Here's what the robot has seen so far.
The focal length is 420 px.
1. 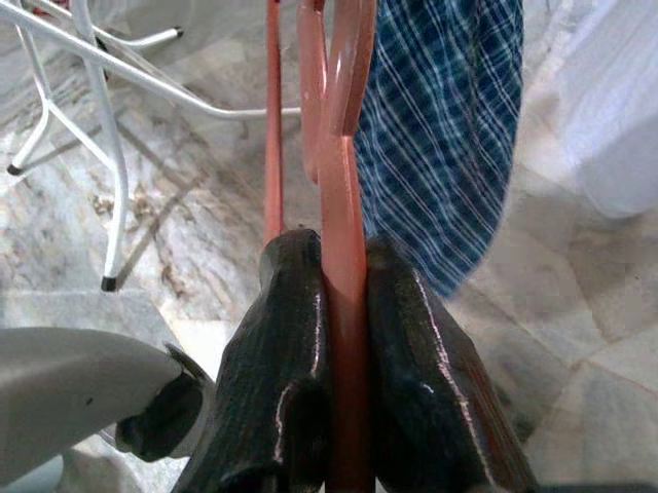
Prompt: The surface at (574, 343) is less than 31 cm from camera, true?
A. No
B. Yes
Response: A.

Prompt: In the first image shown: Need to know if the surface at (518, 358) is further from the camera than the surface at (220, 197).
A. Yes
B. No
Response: B.

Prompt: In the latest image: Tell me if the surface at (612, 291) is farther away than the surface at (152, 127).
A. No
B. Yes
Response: A.

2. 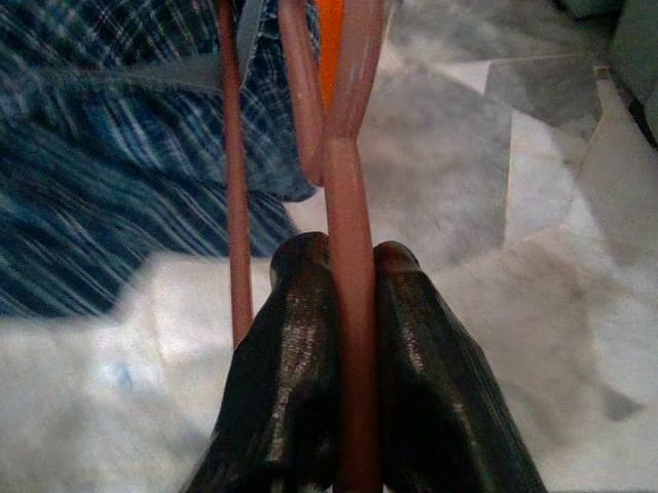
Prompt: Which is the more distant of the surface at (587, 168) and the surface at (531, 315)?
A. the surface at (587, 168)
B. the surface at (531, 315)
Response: A.

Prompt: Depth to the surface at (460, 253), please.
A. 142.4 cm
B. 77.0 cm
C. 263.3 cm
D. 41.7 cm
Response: B.

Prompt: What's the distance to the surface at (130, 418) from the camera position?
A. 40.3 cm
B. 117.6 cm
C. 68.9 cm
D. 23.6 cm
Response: C.

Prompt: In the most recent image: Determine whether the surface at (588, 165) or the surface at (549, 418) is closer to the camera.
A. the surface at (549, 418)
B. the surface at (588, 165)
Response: A.

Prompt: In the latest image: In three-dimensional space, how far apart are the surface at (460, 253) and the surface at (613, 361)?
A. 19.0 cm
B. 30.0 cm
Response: B.

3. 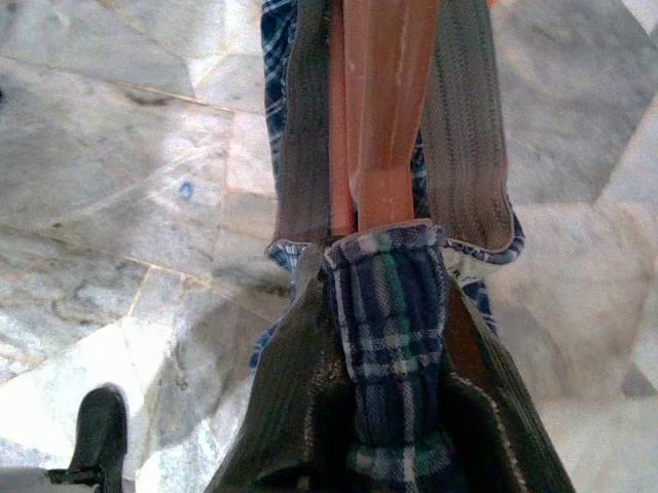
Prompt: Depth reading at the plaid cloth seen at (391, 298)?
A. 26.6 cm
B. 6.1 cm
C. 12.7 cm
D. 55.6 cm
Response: B.

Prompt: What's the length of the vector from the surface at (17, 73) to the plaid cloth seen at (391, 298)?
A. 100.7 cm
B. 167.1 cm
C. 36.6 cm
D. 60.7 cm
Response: A.

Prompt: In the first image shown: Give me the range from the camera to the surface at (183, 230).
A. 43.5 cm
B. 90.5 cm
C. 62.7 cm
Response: B.

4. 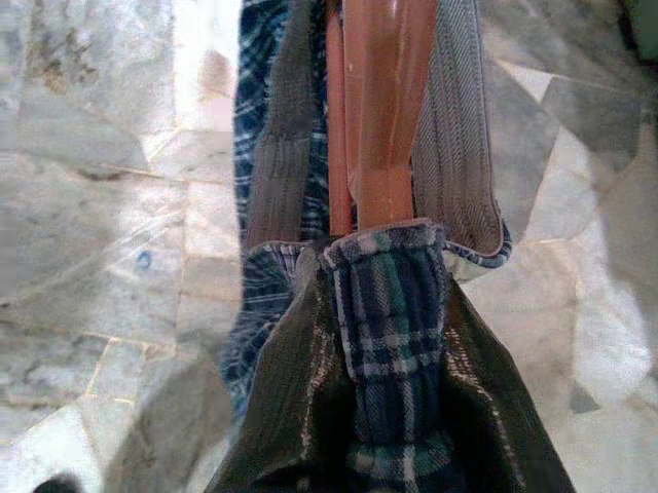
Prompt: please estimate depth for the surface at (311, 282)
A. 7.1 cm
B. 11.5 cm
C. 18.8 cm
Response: A.

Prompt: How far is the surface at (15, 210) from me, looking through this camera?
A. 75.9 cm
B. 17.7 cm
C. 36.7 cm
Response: A.

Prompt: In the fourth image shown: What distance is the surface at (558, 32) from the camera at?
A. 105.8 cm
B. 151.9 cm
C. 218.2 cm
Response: A.

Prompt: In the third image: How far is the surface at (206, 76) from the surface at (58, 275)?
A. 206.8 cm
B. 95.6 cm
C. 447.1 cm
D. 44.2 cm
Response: D.

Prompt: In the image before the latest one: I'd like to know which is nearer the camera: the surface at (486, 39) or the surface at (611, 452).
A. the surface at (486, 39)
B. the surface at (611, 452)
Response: A.

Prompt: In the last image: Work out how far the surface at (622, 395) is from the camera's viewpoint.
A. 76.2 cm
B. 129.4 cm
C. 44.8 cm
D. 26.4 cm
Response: A.

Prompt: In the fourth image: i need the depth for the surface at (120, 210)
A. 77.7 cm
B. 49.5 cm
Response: A.

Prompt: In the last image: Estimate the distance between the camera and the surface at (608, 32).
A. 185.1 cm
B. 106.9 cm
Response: B.

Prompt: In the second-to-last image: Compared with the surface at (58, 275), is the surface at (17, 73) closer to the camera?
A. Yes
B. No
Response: B.

